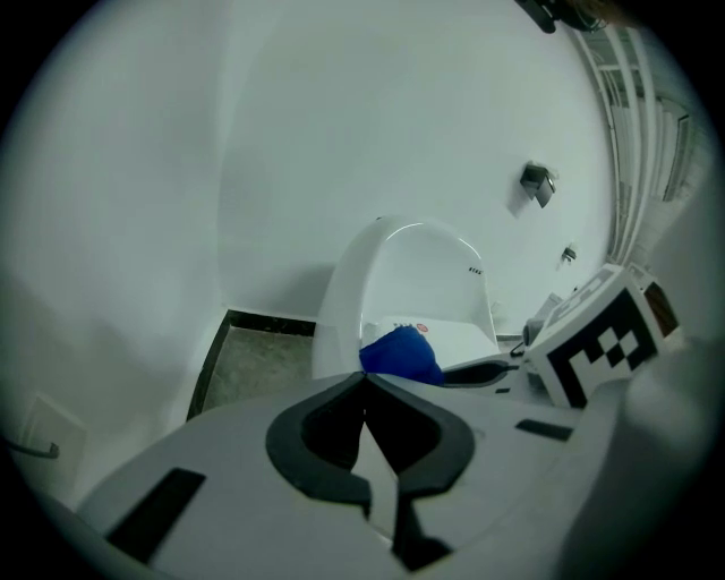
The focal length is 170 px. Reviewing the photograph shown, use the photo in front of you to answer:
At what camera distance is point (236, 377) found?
0.462 metres

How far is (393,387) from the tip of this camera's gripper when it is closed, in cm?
2.7

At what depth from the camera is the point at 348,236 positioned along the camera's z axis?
0.542 meters

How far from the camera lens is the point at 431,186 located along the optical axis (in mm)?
499

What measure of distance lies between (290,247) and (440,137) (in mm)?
598

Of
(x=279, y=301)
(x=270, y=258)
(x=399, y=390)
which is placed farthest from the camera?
(x=279, y=301)

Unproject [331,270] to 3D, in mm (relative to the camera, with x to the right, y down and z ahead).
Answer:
(-109, -70, 594)

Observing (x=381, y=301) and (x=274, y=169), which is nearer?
(x=381, y=301)

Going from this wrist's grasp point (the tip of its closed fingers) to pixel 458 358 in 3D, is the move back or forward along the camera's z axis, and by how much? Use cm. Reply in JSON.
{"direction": "forward", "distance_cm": 14.6}

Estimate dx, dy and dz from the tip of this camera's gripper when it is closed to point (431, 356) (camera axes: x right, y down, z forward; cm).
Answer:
(6.0, 1.3, 4.8)

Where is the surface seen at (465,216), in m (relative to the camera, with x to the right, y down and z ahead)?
(0.407, -0.291, 0.590)

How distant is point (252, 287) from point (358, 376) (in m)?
0.608

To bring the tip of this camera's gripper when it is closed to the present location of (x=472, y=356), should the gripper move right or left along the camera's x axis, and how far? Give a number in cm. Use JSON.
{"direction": "right", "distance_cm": 20.0}

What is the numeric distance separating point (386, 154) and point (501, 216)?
1.973 ft

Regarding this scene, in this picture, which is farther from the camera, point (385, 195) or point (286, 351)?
point (286, 351)

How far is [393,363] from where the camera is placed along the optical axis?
0.156 m

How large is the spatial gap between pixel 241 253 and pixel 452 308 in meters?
0.641

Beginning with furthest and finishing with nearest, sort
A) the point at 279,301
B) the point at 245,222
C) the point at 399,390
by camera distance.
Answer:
the point at 279,301 > the point at 245,222 > the point at 399,390

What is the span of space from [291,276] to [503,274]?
1122mm

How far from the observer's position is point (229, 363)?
0.489 meters

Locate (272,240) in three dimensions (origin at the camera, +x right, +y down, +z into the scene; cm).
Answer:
(-28.2, -15.5, 49.0)

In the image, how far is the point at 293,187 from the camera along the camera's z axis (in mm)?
420

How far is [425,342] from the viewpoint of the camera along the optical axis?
166mm

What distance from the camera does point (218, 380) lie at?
1.390 feet

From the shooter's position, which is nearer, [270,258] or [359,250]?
[359,250]

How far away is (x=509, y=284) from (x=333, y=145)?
48.35 inches

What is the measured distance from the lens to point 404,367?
0.501 ft
